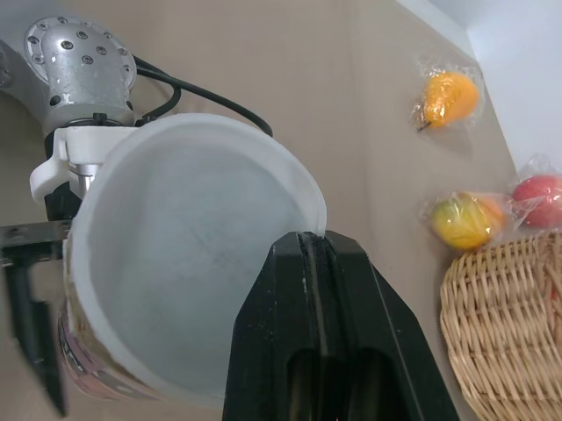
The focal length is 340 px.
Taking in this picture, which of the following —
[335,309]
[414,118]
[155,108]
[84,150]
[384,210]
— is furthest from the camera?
[414,118]

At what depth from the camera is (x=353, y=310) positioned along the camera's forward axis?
0.06 meters

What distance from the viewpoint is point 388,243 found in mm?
351

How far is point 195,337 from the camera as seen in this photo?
97 millimetres

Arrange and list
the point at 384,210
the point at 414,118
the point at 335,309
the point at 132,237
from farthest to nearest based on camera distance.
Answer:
the point at 414,118
the point at 384,210
the point at 132,237
the point at 335,309

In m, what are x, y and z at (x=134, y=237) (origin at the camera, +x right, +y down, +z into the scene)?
(-0.040, 0.007, 0.094)

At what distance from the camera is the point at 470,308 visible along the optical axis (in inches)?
12.39

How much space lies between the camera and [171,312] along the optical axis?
0.10m

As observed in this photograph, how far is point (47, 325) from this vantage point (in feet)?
0.51

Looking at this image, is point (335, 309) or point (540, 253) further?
point (540, 253)

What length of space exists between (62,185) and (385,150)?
343 millimetres

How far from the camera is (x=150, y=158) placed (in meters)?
0.09

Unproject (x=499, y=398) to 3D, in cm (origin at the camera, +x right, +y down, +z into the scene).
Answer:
(18.4, 15.8, 29.0)

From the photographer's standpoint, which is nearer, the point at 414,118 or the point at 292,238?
the point at 292,238

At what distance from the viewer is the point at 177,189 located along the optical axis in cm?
10.0

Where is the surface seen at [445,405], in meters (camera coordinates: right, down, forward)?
(0.025, 0.030, 0.053)

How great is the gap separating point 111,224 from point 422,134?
1.546 ft

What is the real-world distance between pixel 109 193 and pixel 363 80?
434 millimetres

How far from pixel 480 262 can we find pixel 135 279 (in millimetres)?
350

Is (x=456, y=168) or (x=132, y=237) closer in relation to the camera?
(x=132, y=237)

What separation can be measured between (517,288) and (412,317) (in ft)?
0.97

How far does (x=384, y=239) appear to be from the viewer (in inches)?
13.77

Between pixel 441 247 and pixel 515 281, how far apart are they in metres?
0.10
